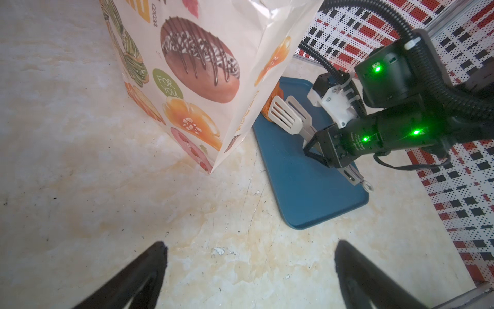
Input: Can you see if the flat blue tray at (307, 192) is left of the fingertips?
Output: no
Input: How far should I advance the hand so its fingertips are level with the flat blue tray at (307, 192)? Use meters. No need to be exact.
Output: ~0.24 meters
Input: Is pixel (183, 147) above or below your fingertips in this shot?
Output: above
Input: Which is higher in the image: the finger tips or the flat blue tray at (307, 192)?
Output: the flat blue tray at (307, 192)
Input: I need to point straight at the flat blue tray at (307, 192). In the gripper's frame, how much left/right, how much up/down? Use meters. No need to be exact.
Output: right 0.13 meters; down 0.16 meters
